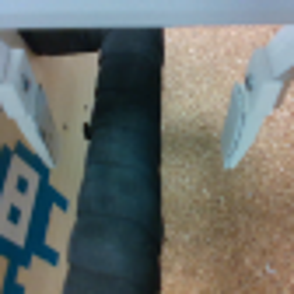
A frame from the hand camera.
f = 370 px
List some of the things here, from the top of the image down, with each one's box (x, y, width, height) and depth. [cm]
1. black foam tube: [63, 28, 101, 266]; 11.3 cm
2. wooden board: [0, 56, 98, 238]; 25.0 cm

